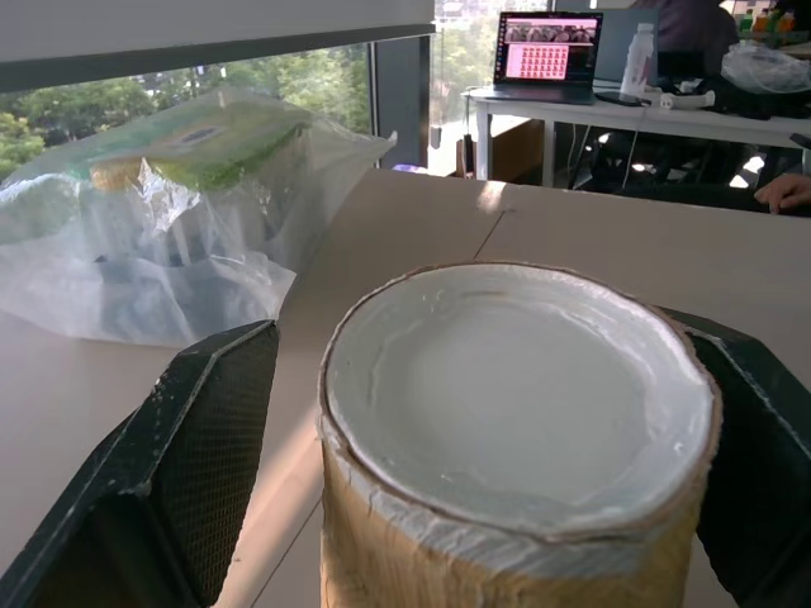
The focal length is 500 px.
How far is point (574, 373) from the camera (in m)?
0.071
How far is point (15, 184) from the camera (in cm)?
32.0
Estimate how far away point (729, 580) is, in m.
0.066
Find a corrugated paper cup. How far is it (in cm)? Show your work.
Pixel: (522, 418)
Edge pixels: (322, 435), (717, 435)
Size in the image = 717 − 322 = 395 px
Physical size ≈ 4.9 cm
Depth = focal length × physical size ÷ size in the image = 500 × 4.9 ÷ 395 = 6.2 cm
